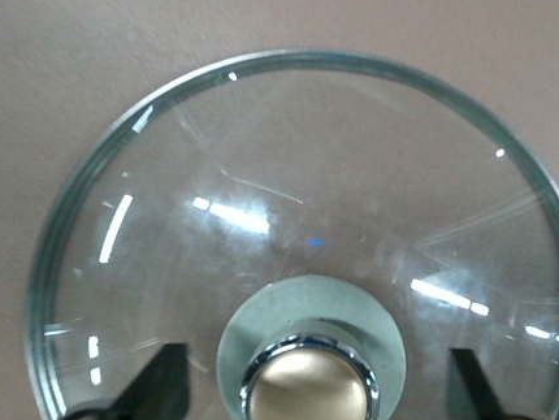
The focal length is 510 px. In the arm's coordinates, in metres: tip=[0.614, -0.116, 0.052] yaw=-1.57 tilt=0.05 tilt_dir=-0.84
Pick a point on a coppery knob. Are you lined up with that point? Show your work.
Coppery knob: pixel (311, 398)
Spot straight below the gripper: (318, 380)
Error right in the picture ≈ -0.002 m
Error up in the picture ≈ -0.004 m
Picture right, in the arm's axes = (cos(yaw), sin(yaw)) = (cos(-1.57), sin(-1.57)) = (0.001, -1.000)
Picture up, in the arm's axes = (-sin(yaw), cos(yaw)) = (1.000, 0.001)
Move = error right * picture right + error up * picture up = -0.002 * (0.001, -1.000) + (-0.004) * (1.000, 0.001) = (-0.004, 0.002) m
New position = tip + move = (0.614, -0.116) + (-0.004, 0.002) = (0.610, -0.114) m
Length of the move = sqrt((-0.004)^2 + 0.002^2) = 0.004 m
Lined up (within 0.02 m)? 0.004 < 0.02, so yes
